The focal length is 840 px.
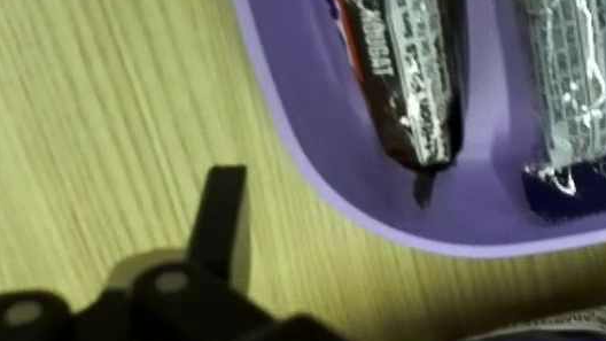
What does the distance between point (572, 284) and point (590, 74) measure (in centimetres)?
8.9

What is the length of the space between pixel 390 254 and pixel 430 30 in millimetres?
89

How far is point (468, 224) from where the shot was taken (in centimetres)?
23.5

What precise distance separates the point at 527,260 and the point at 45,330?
193 mm

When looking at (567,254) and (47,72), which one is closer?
(47,72)

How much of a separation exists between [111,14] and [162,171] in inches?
1.93

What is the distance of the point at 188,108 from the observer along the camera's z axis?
23.7 centimetres

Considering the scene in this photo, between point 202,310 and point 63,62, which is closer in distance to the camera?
point 202,310

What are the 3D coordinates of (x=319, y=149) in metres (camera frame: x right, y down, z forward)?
(0.004, -0.005, 0.207)

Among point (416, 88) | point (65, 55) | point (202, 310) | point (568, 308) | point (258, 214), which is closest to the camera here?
point (202, 310)

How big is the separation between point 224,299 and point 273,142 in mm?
132

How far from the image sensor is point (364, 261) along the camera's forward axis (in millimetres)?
265

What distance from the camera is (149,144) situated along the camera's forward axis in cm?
24.1

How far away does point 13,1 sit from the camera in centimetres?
21.9

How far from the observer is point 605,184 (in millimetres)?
227

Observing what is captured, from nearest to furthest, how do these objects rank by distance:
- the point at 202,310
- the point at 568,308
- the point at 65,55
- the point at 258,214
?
the point at 202,310 → the point at 65,55 → the point at 258,214 → the point at 568,308

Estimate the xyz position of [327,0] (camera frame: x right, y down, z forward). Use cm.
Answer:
(0.6, -4.2, 20.4)

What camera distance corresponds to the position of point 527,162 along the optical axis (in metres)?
0.235

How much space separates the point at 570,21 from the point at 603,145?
1.45 inches

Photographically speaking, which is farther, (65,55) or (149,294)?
(65,55)

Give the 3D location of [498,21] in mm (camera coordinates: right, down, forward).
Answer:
(53, -40, 224)

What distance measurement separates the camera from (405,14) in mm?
197

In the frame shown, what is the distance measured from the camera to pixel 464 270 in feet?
0.885
